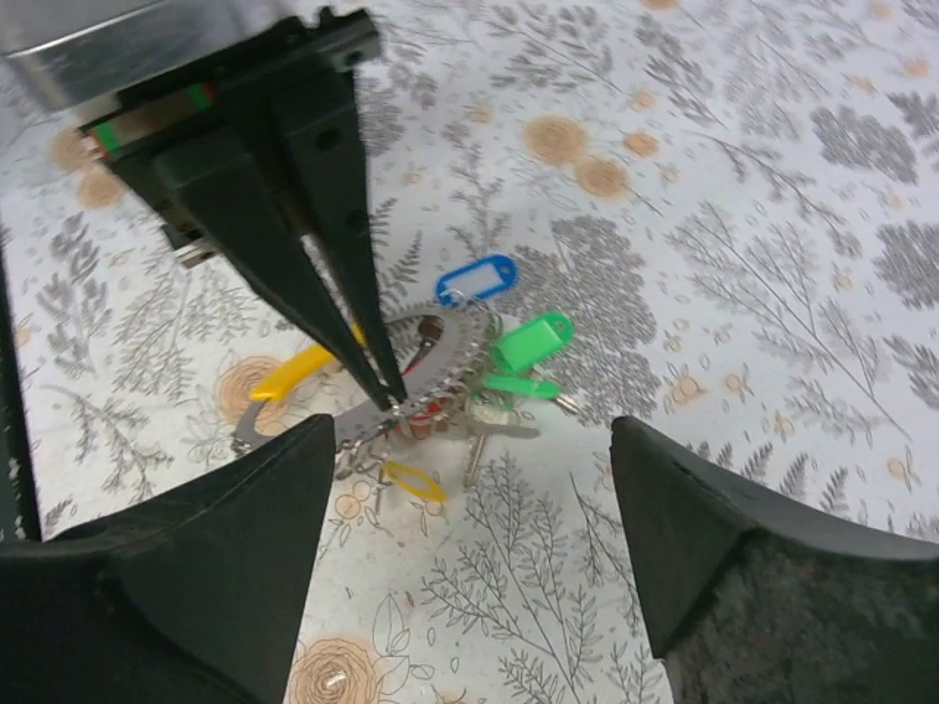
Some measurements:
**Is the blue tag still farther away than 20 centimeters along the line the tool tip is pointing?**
Nope

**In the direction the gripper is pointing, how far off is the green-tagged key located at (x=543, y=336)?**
12.5 centimeters

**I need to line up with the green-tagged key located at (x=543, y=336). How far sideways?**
3.7 centimeters right

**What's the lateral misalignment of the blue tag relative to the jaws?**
0.7 centimeters right

